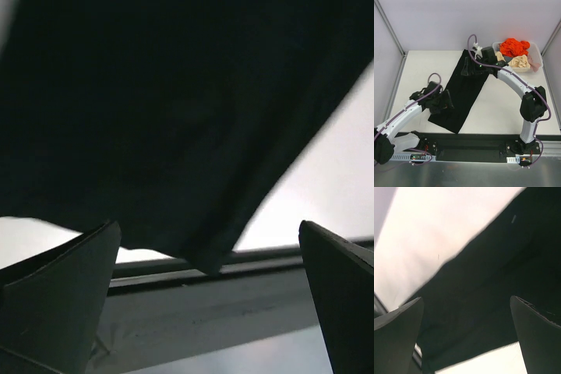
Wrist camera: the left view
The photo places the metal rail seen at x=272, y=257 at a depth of 33.1 centimeters.
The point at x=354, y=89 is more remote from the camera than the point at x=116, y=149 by 3.4 centimeters.
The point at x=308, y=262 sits 13.1 centimeters from the camera.
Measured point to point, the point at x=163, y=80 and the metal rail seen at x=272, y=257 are 22.7 centimeters apart.
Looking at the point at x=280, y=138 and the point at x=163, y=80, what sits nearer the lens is the point at x=163, y=80.
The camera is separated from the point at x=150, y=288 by 29.8 centimeters.
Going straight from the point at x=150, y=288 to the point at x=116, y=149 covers 15.3 centimeters.
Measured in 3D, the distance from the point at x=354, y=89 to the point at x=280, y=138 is 7.7 centimeters.
